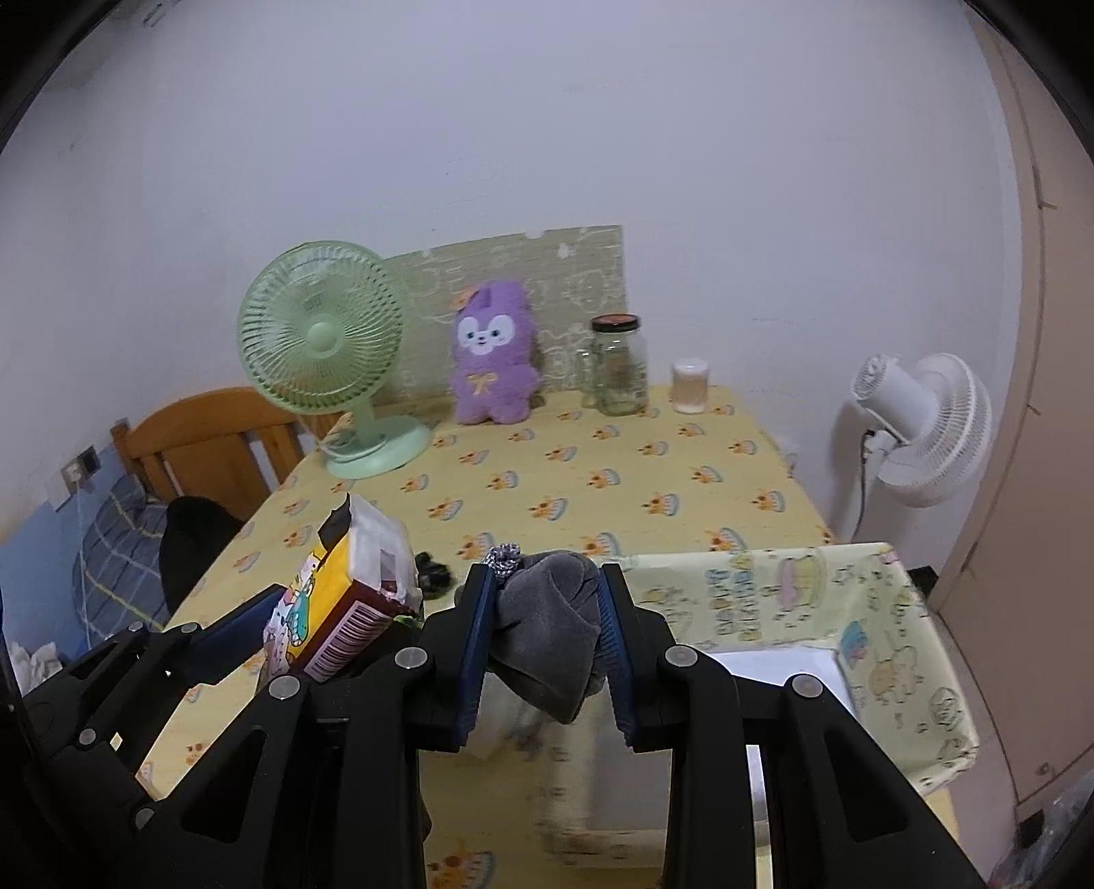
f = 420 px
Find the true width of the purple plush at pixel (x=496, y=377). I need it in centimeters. 12.2 cm
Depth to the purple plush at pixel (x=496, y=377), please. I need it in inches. 24.2 in
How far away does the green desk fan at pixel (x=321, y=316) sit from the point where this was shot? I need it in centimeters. 41.0 cm
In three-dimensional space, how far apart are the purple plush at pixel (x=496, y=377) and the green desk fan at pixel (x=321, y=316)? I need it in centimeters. 27.6 cm
